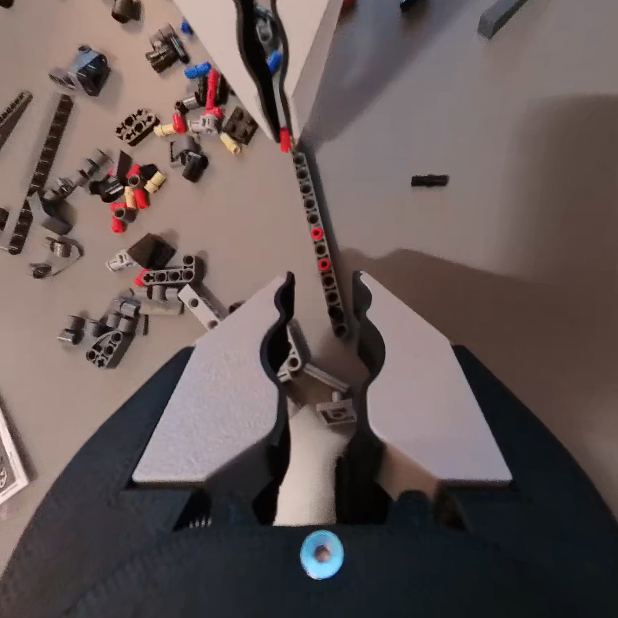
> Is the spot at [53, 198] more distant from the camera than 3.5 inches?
yes
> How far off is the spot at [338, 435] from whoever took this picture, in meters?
0.162 meters
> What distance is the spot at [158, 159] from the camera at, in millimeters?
206 millimeters
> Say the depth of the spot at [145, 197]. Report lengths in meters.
0.204 meters
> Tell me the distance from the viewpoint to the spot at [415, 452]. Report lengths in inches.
2.6 inches
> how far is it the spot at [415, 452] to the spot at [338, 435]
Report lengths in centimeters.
10.2 centimeters
